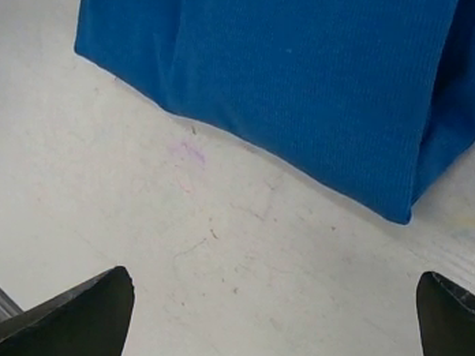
Question: For this image, determine the depth of the ribbed cloth near [339, 26].
Answer: Its depth is about 8.4 inches.

Question: what sideways move puts the gripper in line with the ribbed cloth near [339, 26]?
Answer: Around 0.9 inches to the right.

